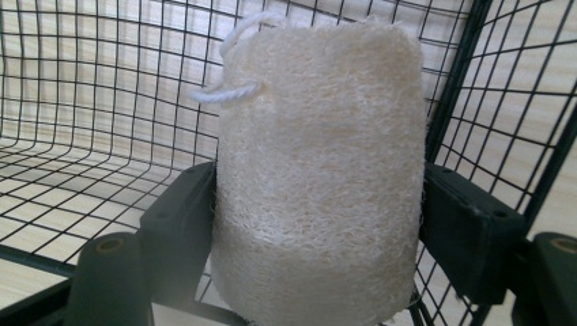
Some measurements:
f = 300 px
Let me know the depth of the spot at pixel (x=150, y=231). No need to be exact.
around 64 millimetres

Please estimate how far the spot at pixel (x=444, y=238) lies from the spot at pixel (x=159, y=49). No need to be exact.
around 159 millimetres

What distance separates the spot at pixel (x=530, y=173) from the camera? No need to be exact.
around 144 millimetres

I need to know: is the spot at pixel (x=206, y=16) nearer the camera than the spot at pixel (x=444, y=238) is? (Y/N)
N

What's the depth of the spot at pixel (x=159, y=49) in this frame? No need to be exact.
around 159 millimetres

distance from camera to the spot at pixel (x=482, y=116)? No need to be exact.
around 142 millimetres

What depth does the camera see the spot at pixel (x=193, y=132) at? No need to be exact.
around 167 millimetres

